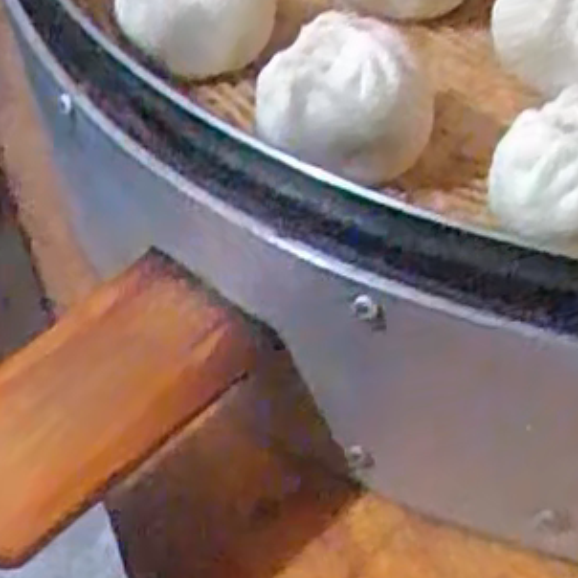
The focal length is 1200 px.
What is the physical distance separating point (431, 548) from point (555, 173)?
0.356 ft

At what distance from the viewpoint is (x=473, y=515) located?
309 millimetres

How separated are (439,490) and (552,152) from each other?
3.72 inches

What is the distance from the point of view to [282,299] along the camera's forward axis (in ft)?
0.91

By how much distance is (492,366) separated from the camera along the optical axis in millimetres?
260

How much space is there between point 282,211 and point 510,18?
0.09 m

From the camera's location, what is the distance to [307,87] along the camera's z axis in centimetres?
28.1

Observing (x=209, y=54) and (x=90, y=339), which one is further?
(x=209, y=54)

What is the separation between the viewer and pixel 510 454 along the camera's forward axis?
28.3 cm

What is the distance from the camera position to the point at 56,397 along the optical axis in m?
0.28

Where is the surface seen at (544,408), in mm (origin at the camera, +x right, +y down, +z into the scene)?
(56, 26, 265)

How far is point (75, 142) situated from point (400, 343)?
0.352ft

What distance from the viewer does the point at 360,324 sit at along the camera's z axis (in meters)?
0.27

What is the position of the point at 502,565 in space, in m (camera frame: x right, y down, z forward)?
(0.055, 0.071, 0.310)

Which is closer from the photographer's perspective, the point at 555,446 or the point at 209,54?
the point at 555,446

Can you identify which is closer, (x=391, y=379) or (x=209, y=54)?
(x=391, y=379)

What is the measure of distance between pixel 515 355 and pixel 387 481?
0.08 metres

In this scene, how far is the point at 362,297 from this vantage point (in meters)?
0.26

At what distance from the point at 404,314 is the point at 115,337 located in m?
0.07

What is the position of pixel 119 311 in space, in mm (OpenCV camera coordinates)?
(-42, 5, 293)

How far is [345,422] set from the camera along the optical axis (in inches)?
11.95
